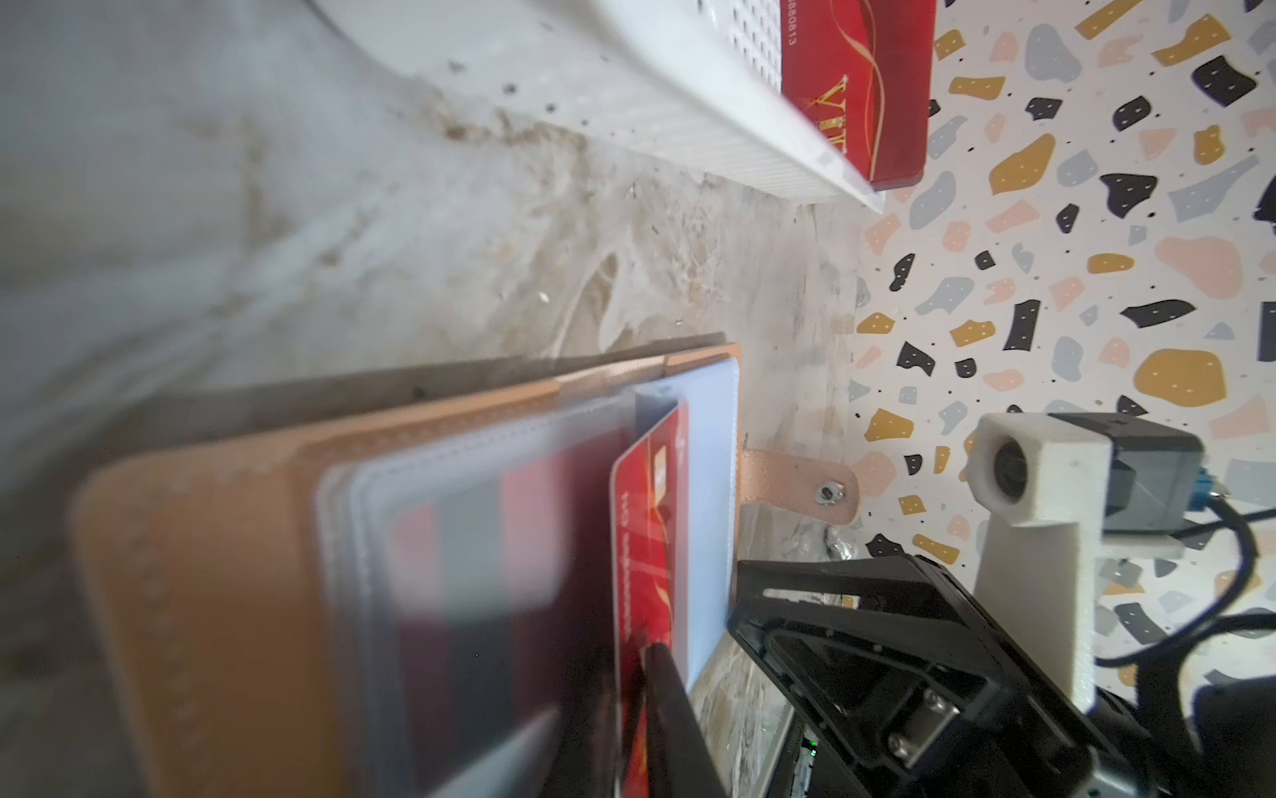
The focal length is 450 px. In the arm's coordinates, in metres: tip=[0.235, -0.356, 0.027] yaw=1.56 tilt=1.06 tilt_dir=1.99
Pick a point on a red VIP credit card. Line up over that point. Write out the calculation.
Red VIP credit card: pixel (648, 475)
Where the gripper would land: (631, 668)
Offset right in the image ≈ 0.002 m
Offset up in the image ≈ 0.038 m
Image right, in the arm's axes = (cos(yaw), sin(yaw)) = (cos(1.56), sin(1.56)) = (0.011, 1.000)
Image up, in the arm's axes = (-sin(yaw), cos(yaw)) = (-1.000, 0.011)
Move = offset right × image right + offset up × image up = 0.002 × (0.011, 1.000) + 0.038 × (-1.000, 0.011) = (-0.038, 0.002) m
Goal = tip + move = (0.235, -0.356) + (-0.038, 0.002) = (0.197, -0.354) m
Length of the move = √((-0.038)² + 0.002²) = 0.038 m
Already lined up (within 0.02 m)? 0.038 ≥ 0.02, so no
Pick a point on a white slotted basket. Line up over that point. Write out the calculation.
White slotted basket: pixel (693, 78)
Where the gripper would land: (631, 668)
Offset right in the image ≈ -0.036 m, ignoring height (the point only appears right of the landing spot because of the viewpoint)
Offset up in the image ≈ 0.084 m
Image right, in the arm's axes = (cos(yaw), sin(yaw)) = (cos(1.56), sin(1.56)) = (0.011, 1.000)
Image up, in the arm's axes = (-sin(yaw), cos(yaw)) = (-1.000, 0.011)
Move = offset right × image right + offset up × image up = -0.036 × (0.011, 1.000) + 0.084 × (-1.000, 0.011) = (-0.084, -0.035) m
Goal = tip + move = (0.235, -0.356) + (-0.084, -0.035) = (0.151, -0.391) m
Length of the move = √((-0.084)² + (-0.035)²) = 0.091 m
Already lined up (within 0.02 m)? 0.091 ≥ 0.02, so no
